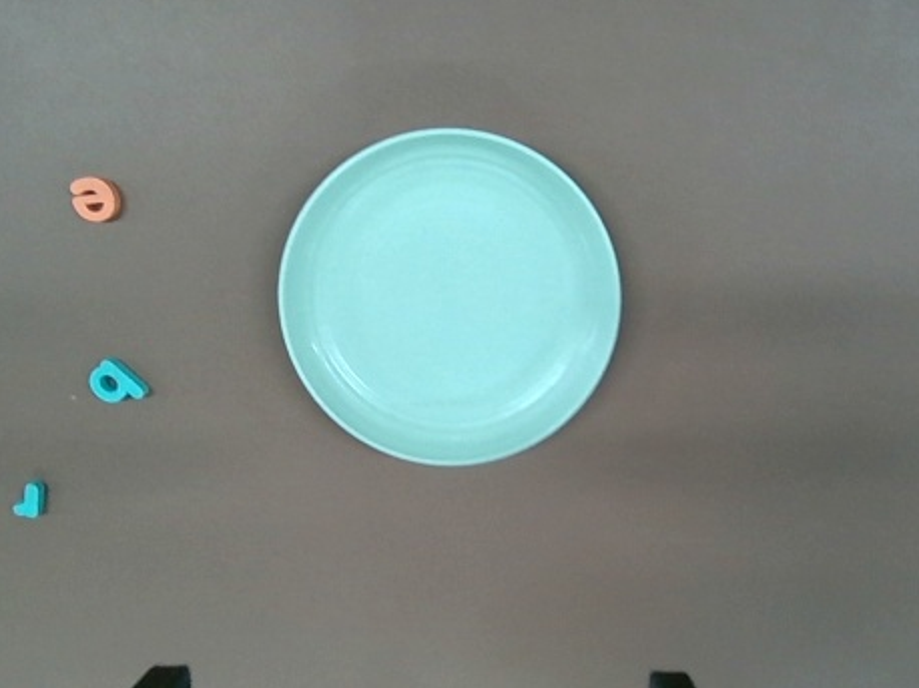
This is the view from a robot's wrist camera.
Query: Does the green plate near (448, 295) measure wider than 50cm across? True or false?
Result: false
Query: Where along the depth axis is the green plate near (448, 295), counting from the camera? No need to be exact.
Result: approx. 47cm
